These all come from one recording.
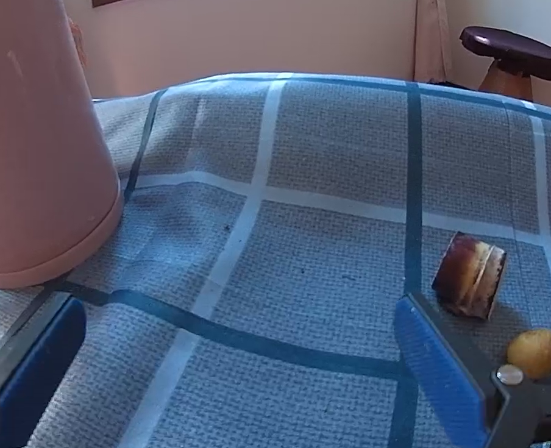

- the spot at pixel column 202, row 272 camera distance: 20 cm
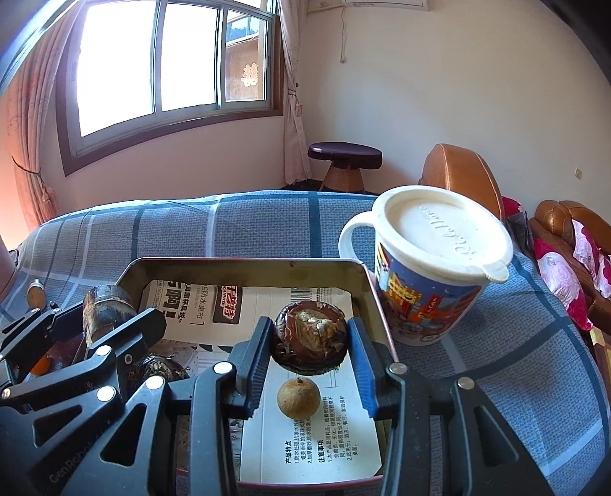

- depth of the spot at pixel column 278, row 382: 14 cm
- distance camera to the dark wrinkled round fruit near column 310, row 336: 10 cm
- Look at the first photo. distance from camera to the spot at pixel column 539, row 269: 19 cm
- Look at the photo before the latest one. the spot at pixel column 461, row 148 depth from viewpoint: 24 cm
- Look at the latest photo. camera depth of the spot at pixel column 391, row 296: 14 cm
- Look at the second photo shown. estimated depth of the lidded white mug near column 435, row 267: 10 cm
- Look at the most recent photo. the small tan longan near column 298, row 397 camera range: 11 cm
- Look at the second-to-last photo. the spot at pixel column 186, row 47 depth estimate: 100 cm
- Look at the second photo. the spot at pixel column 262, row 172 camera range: 193 cm
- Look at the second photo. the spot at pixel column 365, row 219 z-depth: 17 cm
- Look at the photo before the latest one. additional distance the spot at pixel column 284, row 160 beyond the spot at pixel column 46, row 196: 6 cm
